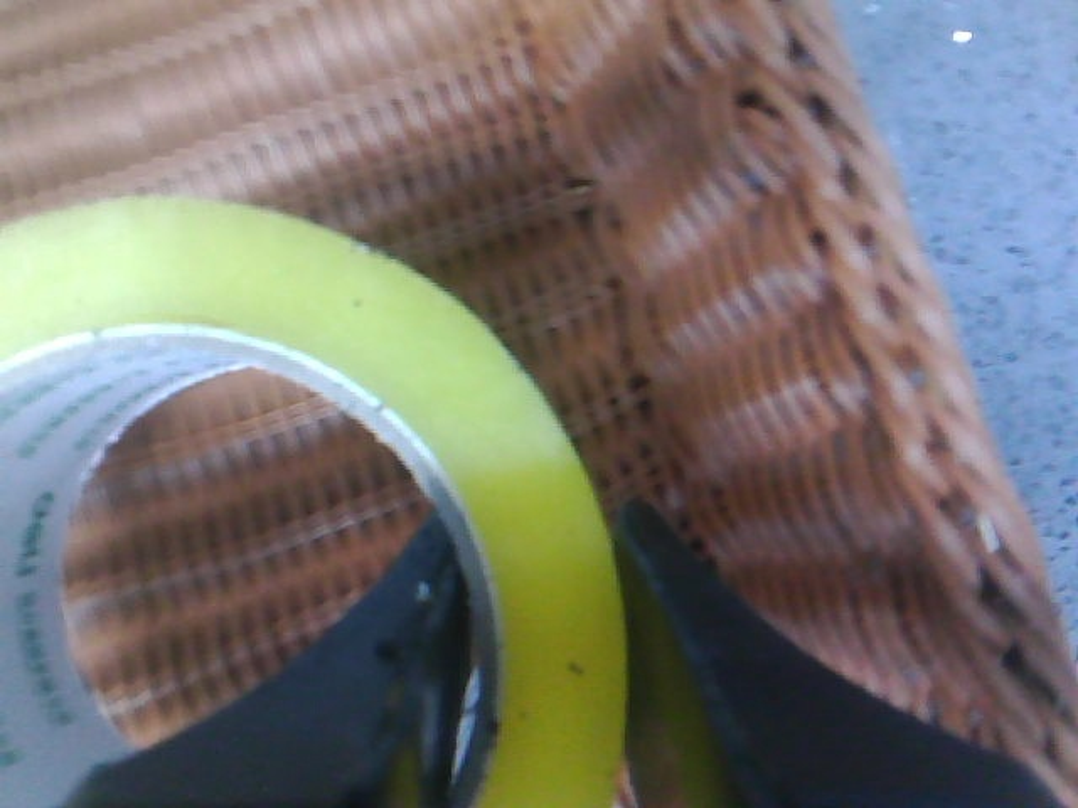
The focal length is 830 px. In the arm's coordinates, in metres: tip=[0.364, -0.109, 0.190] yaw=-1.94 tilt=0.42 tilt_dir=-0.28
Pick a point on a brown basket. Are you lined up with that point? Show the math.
Brown basket: at (649, 184)
Going straight down, the gripper lands at: (537, 606)
Error right in the picture ≈ 0.020 m
Error up in the picture ≈ 0.073 m
Picture right, in the arm's axes = (cos(yaw), sin(yaw)) = (cos(-1.94), sin(-1.94)) = (-0.361, -0.933)
Picture up, in the arm's axes = (-sin(yaw), cos(yaw)) = (0.933, -0.361)
Move = error right × picture right + error up × picture up = 0.020 × (-0.361, -0.933) + 0.073 × (0.933, -0.361) = (0.061, -0.045) m
New position = tip + move = (0.364, -0.109) + (0.061, -0.045) = (0.425, -0.154) m
Length of the move = √(0.061² + (-0.045)²) = 0.076 m
Lined up (within 0.02 m)? 0.076 ≥ 0.02, so no
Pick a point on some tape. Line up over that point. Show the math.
Tape: at (140, 298)
Going straight down, the gripper lands at: (537, 606)
Error right in the picture ≈ -0.046 m
Error up in the picture ≈ 0.038 m
Picture right, in the arm's axes = (cos(yaw), sin(yaw)) = (cos(-1.94), sin(-1.94)) = (-0.361, -0.933)
Picture up, in the arm's axes = (-sin(yaw), cos(yaw)) = (0.933, -0.361)
Move = error right × picture right + error up × picture up = -0.046 × (-0.361, -0.933) + 0.038 × (0.933, -0.361) = (0.052, 0.029) m
New position = tip + move = (0.364, -0.109) + (0.052, 0.029) = (0.416, -0.080) m
Length of the move = √(0.052² + 0.029²) = 0.060 m
Lined up to begin with (within 0.02 m)? 0.060 ≥ 0.02, so no
